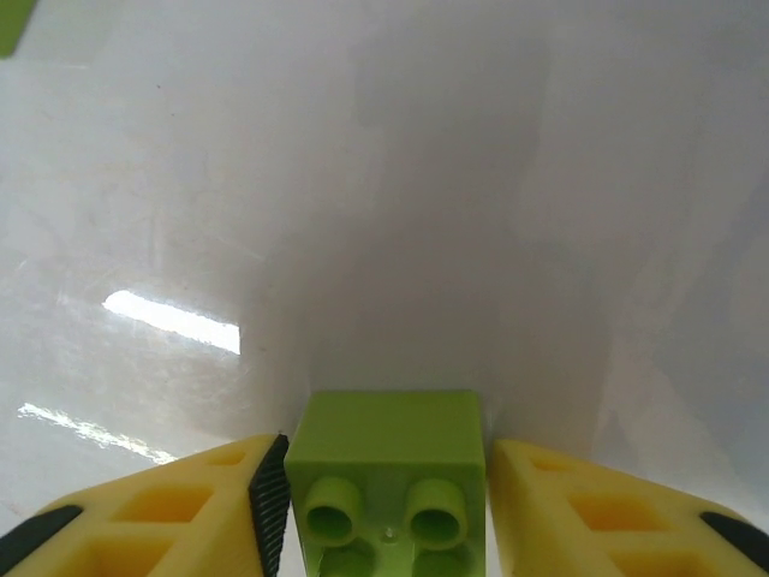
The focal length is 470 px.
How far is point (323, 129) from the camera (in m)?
0.073
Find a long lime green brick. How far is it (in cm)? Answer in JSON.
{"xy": [386, 468], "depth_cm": 7.4}
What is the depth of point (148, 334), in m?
0.091
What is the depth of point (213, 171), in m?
0.078
